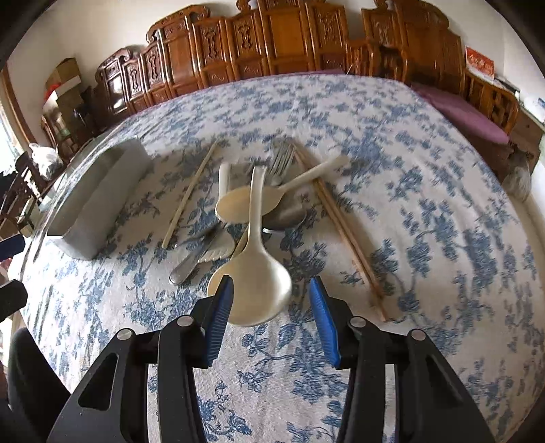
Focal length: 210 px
<question>What's the camera's distance to point (x=449, y=226)? Answer in inches. A rough figure will do. Tell me briefly.</question>
<answer>Close to 6 inches.</answer>
<question>Is point (x=298, y=146) further back in the scene than point (x=367, y=287)? Reply YES or NO.</question>
<answer>YES</answer>
<question>Measure point (x=298, y=146) to point (x=367, y=287), straight line. Answer in inches. A rough figure will do. Answer in a sentence.</question>
<answer>My estimate is 7 inches.</answer>
<question>How far away from the viewer does point (x=423, y=121) sit? Answer in inches. A rough figure will do. Answer in a sentence.</question>
<answer>I'd say 10 inches.</answer>
<question>What's the straight distance from point (x=394, y=148) over to point (x=337, y=272)? Answer in inches. A rough figure will do. Answer in a sentence.</question>
<answer>It comes to 8 inches.</answer>
